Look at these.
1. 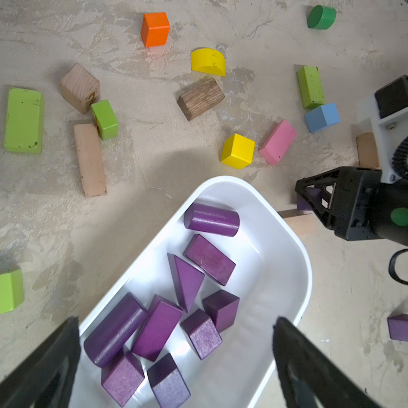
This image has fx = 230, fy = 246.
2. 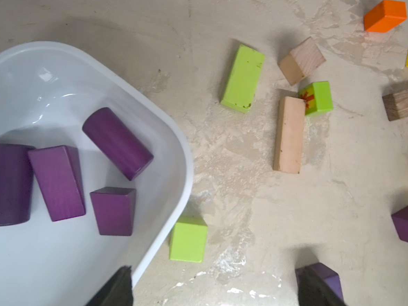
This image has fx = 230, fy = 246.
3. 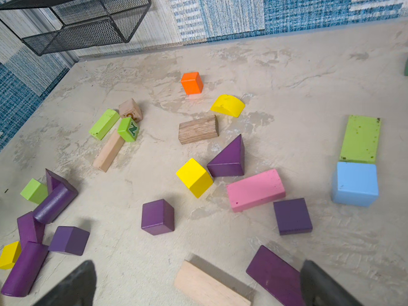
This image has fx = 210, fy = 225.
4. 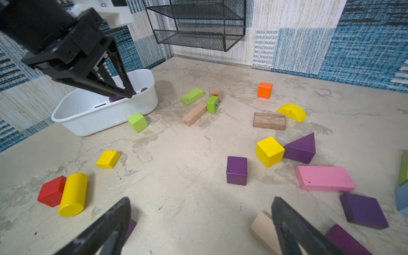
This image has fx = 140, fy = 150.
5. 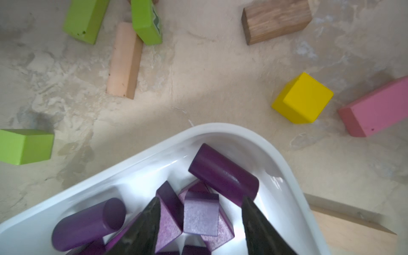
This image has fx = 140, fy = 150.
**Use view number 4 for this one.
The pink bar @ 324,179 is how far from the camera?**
~0.198 meters

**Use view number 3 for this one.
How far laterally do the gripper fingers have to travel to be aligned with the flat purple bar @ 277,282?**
0.069 meters to the right

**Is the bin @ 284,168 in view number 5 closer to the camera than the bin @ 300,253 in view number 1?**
Yes

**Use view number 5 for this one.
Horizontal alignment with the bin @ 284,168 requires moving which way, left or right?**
Right

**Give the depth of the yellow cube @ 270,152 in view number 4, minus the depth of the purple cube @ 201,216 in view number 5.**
0.093 meters

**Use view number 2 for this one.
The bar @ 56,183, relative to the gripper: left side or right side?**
Left

